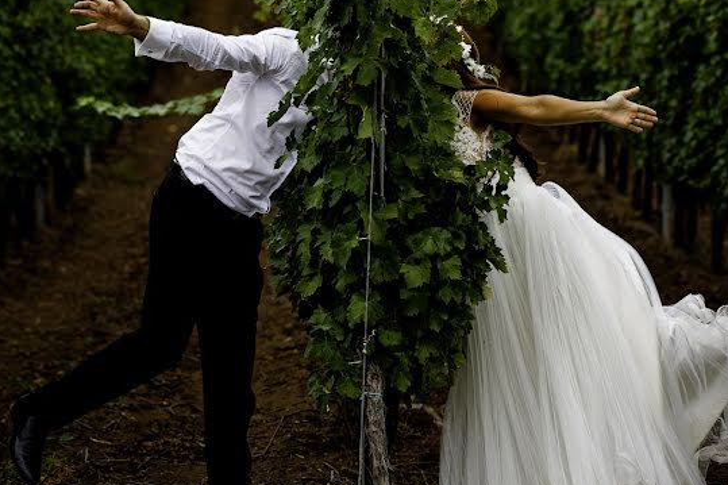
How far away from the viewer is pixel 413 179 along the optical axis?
4.42 m

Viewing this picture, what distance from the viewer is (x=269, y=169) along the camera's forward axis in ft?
15.1

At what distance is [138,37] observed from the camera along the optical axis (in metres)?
4.36

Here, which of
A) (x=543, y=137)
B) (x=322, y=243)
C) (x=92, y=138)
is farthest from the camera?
(x=543, y=137)

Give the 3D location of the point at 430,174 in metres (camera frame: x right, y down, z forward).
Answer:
(0.24, -0.24, 4.44)

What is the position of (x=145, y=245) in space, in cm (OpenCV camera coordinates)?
(-209, 2, 1181)

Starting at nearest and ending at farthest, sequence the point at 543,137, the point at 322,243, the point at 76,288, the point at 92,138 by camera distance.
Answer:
the point at 322,243 → the point at 76,288 → the point at 92,138 → the point at 543,137

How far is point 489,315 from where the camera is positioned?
4780mm

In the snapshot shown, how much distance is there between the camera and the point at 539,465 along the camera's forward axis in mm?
4567

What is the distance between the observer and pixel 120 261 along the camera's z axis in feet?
36.8

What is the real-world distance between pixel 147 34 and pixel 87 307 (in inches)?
231

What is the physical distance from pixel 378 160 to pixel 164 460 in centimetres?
273

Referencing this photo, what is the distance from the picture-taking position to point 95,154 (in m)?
15.7

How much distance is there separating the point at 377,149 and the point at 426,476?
6.60 feet

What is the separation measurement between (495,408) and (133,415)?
3084 millimetres

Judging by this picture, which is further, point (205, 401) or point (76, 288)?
point (76, 288)

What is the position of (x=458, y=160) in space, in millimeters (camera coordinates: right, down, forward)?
(344, -300, 4466)

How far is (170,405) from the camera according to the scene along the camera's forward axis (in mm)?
7374

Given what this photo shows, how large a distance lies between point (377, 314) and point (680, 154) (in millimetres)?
6254

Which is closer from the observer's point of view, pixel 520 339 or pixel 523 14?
pixel 520 339

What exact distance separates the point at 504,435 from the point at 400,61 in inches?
57.6

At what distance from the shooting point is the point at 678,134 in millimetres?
10403

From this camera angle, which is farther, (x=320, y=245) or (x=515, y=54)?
(x=515, y=54)
